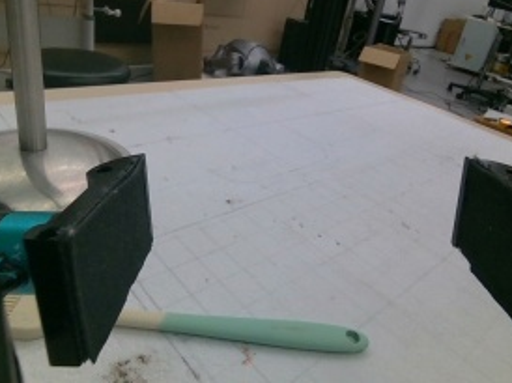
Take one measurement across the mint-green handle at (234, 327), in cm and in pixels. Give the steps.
Real size ≈ 10.8 cm
Edge pixels: (164, 320), (366, 342)
Size in pixels = √((366 − 164)² + (342 − 320)²) = 203 px
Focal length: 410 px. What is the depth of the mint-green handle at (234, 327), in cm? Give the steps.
Depth = focal length × real size ÷ size in pixels = 410 × 10.8 ÷ 203 = 21.8 cm
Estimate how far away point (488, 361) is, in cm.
22.2
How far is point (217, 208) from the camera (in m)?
0.31
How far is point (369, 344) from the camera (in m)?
0.22
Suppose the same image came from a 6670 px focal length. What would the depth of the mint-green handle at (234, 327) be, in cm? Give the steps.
Depth = focal length × real size ÷ size in pixels = 6670 × 10.8 ÷ 203 = 354.9 cm
